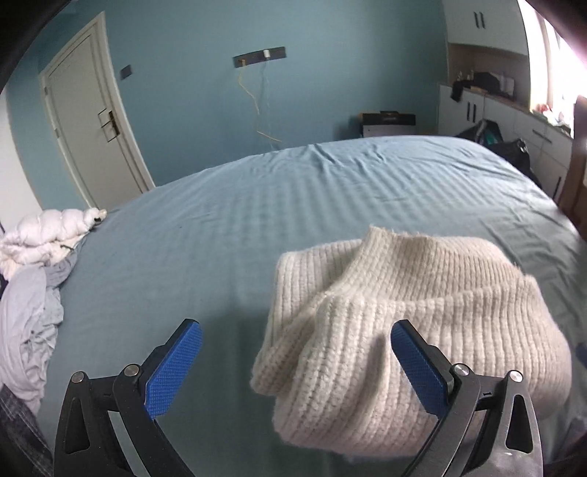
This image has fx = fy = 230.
Question: The spot at pixel [250, 142] closer than 260 cm to the lens?
Answer: yes

Question: Please report the distance between the lens and the spot at pixel [460, 381].
Answer: 5.6 cm from the camera.

Question: Depth of the spot at pixel [362, 129] from the viewer?
Answer: The camera is 140.4 cm from the spot at pixel [362, 129].

Question: What is the distance between the camera and the spot at pixel [398, 195]?
Answer: About 44.0 cm from the camera.

Question: The spot at pixel [156, 149] or the spot at pixel [305, 72]: which one is farther away from the camera?
Answer: The spot at pixel [156, 149].

Question: How far is the spot at pixel [156, 149] away from the spot at pixel [250, 142]?
Answer: Just about 77.7 cm.

Question: The spot at pixel [241, 279] closer than 50 cm to the lens?
Answer: yes

